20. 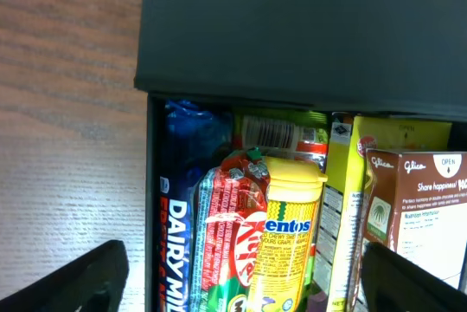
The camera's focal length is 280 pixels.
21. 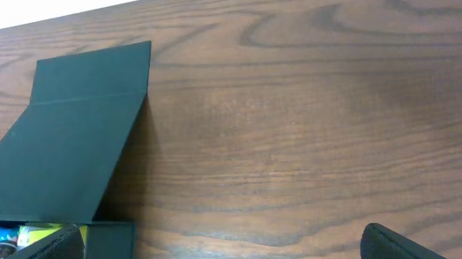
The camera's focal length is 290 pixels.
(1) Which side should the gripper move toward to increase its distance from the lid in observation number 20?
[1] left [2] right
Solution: [1] left
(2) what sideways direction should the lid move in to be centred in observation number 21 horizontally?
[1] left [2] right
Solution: [2] right
